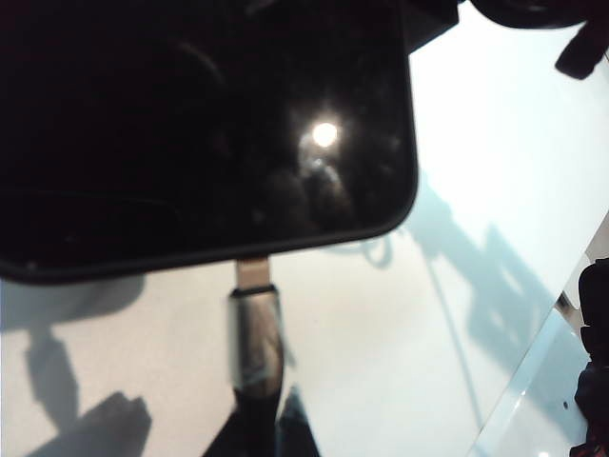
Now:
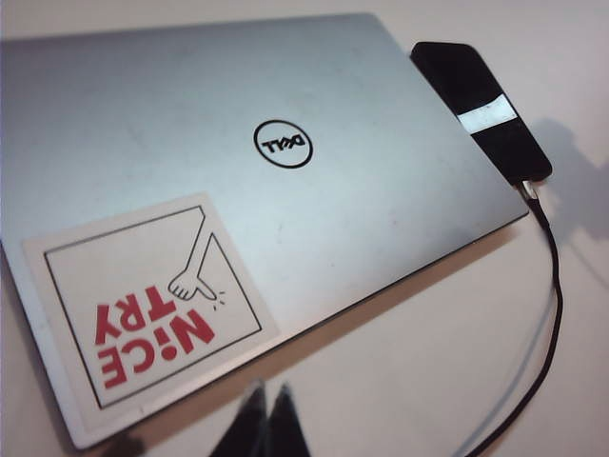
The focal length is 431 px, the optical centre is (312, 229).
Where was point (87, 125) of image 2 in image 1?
out of view
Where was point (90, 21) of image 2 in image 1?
out of view
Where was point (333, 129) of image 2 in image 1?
out of view
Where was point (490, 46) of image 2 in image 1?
out of view
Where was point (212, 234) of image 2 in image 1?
out of view
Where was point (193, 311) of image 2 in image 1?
out of view
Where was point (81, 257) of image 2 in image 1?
out of view
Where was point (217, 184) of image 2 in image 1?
out of view
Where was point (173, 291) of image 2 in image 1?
out of view
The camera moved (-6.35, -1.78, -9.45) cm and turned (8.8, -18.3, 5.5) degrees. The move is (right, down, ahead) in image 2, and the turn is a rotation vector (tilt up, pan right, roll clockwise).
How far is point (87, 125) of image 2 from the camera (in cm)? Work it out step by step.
Match in image 1: out of view, so can't triangulate
Depth by eye ≈ 24.3 cm
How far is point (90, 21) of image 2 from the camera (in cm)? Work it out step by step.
Match in image 1: out of view, so can't triangulate
Depth by eye ≈ 30.7 cm
